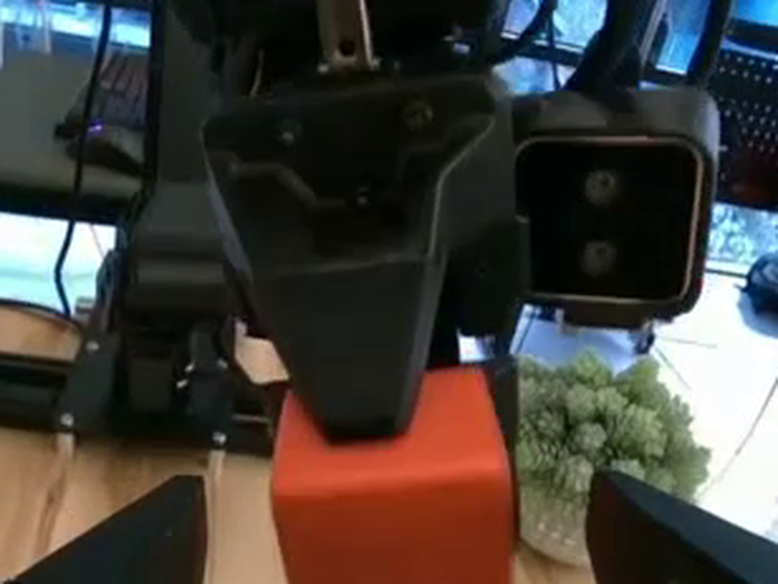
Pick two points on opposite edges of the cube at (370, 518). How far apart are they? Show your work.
True size ≈ 3.2 cm
Opposite edges: (277, 532), (512, 499)
Size in the image = √((512 − 277)² + (532 − 499)²) = 237 px
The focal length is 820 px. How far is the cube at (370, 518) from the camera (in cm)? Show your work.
Depth = focal length × true size / size in the image = 820 × 3.2 / 237 = 11.1 cm
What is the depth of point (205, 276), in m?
0.543
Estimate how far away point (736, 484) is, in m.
2.396
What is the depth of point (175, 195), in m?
0.525
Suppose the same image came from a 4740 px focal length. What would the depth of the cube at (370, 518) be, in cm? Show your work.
Depth = focal length × true size / size in the image = 4740 × 3.2 / 237 = 64.0 cm
